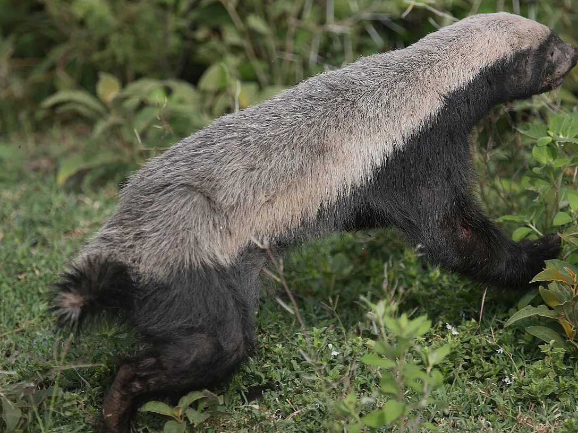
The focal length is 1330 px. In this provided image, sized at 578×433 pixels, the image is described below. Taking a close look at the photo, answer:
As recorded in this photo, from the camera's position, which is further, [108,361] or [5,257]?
[5,257]

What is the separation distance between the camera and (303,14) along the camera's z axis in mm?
12813

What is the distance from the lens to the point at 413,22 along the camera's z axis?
42.4ft

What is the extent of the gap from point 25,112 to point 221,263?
8.51m

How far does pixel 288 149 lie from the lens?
21.8ft

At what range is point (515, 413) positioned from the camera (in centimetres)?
650

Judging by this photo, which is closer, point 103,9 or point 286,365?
point 286,365

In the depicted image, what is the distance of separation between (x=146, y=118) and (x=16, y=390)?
17.8 feet

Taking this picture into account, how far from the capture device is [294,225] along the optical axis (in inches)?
265

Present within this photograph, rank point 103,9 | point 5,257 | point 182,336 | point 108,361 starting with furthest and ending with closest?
point 103,9 → point 5,257 → point 108,361 → point 182,336

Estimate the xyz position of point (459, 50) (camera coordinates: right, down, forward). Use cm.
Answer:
(94, -91, 731)

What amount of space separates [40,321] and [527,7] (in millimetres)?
6266

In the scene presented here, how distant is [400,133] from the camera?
693 cm

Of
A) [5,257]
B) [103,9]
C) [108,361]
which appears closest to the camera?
[108,361]

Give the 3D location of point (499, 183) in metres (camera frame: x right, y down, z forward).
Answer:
(1.56, -0.24, 9.81)

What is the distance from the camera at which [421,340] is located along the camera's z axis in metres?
7.31

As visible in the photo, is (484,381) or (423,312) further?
(423,312)

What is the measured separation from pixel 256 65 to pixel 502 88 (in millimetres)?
5510

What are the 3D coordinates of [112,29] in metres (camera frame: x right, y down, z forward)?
(-1.75, -1.85, 13.19)

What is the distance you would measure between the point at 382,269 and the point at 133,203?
9.23ft

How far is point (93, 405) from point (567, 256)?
2.72 meters

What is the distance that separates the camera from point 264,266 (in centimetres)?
677

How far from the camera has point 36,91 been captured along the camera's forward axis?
1453 cm
